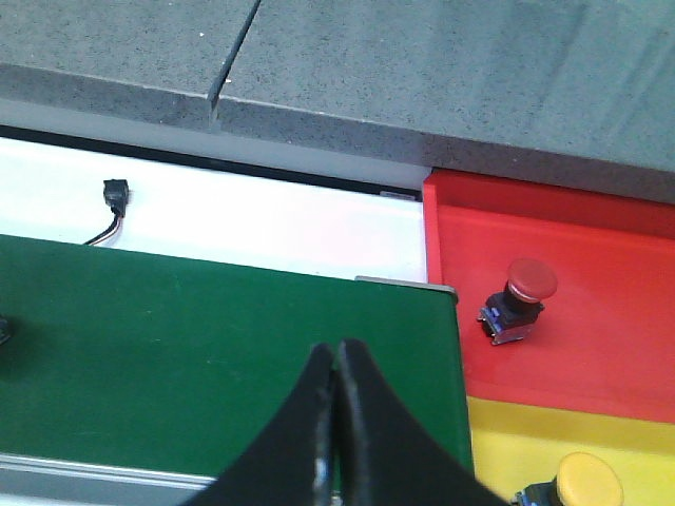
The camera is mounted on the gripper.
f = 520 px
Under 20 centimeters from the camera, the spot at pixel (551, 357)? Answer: No
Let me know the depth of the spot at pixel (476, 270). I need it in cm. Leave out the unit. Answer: 50.1
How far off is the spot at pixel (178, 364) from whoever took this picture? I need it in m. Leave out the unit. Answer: 0.325
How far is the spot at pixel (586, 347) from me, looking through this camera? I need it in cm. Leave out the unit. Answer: 45.5
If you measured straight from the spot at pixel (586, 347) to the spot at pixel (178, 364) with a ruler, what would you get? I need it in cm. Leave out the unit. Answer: 34.2
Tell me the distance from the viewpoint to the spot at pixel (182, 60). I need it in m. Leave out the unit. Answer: 0.511
